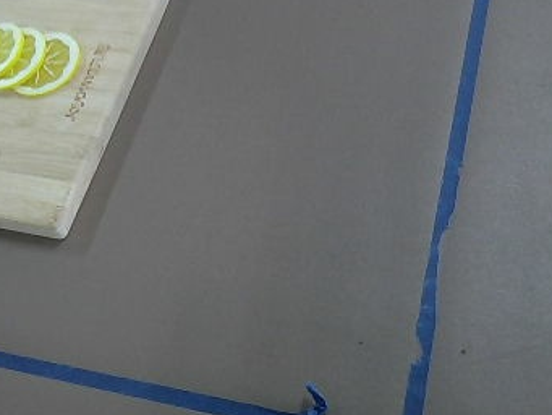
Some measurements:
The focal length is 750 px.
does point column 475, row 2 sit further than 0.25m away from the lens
Yes.

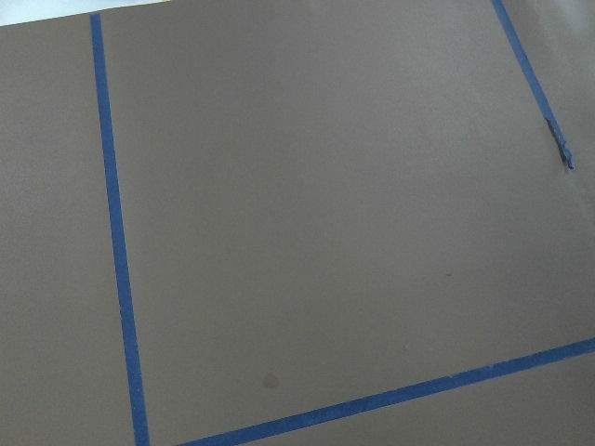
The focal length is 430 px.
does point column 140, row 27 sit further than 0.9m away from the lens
No.

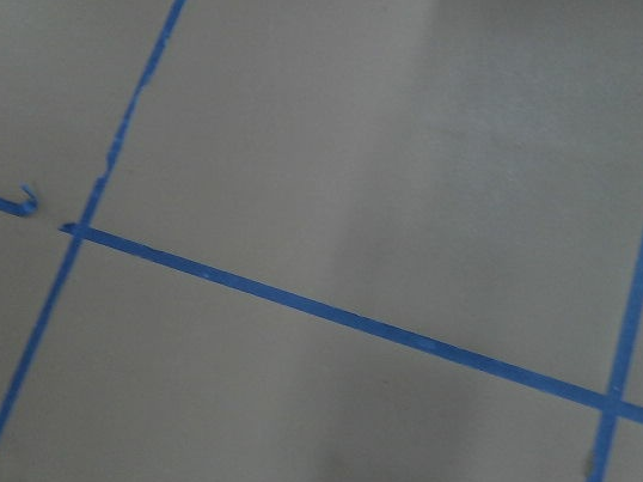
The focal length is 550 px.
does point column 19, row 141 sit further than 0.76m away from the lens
No.

